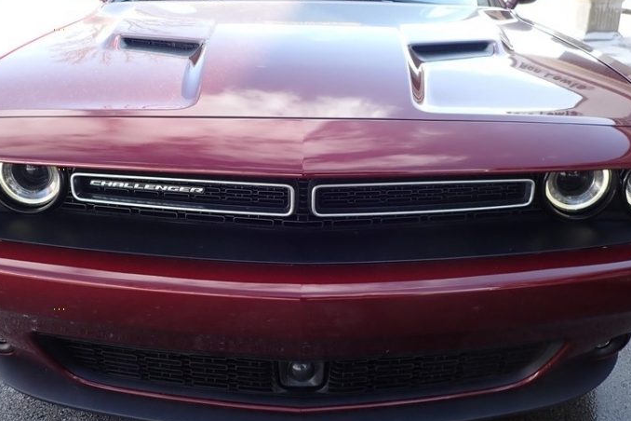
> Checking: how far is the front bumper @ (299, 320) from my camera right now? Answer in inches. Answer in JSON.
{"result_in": 65.3}
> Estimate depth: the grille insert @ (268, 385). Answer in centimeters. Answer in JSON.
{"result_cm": 185.4}
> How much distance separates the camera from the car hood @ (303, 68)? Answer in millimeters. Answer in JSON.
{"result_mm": 1926}
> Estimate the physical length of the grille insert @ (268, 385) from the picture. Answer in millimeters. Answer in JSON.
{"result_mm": 1127}
